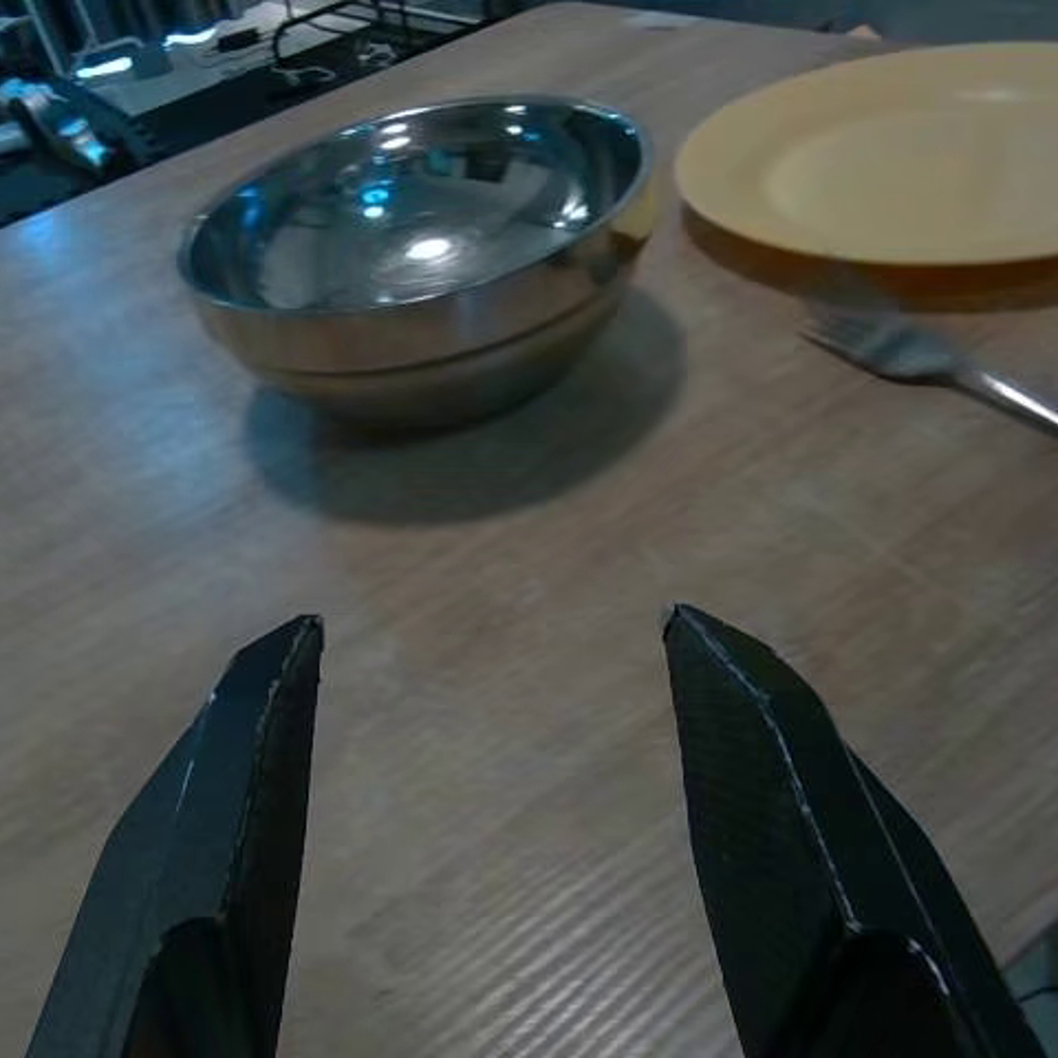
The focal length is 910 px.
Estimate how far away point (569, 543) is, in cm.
26.3
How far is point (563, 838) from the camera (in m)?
0.198
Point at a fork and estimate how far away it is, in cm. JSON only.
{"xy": [878, 340], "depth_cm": 30.0}
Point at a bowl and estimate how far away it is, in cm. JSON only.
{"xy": [417, 270], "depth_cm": 33.7}
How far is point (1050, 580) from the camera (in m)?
0.217
